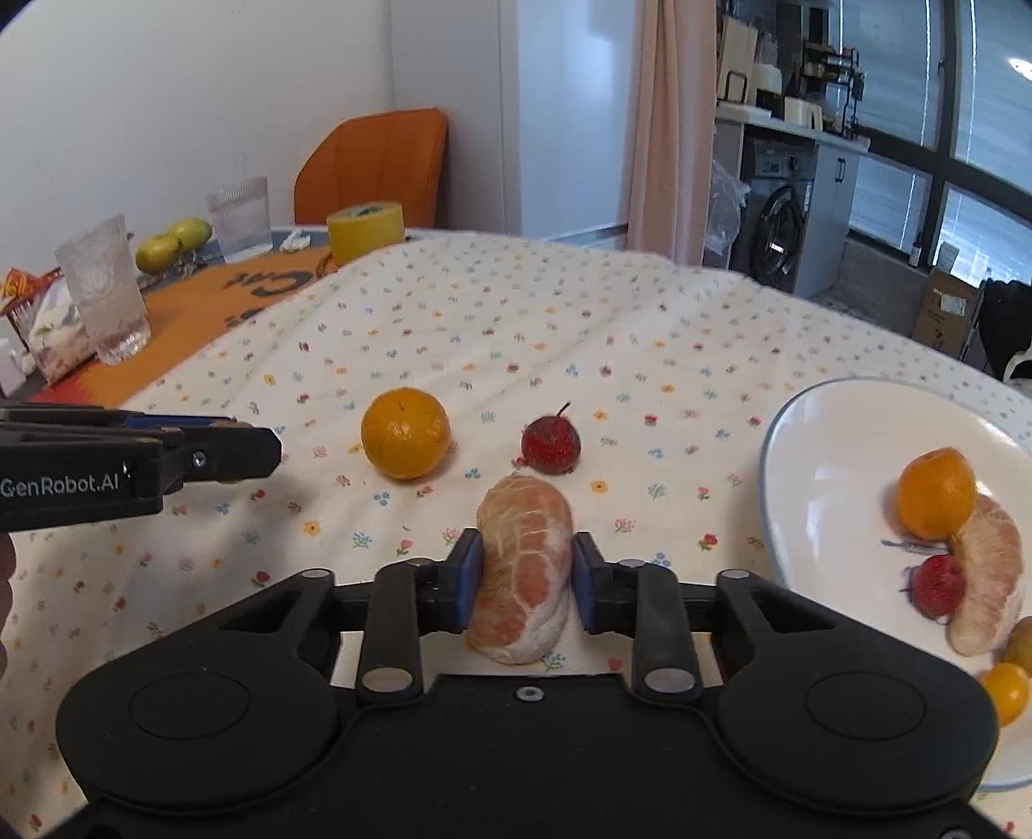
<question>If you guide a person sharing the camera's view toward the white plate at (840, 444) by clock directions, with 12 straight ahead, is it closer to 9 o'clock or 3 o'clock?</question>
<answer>3 o'clock</answer>
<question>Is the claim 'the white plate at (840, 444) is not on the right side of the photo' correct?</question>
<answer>no</answer>
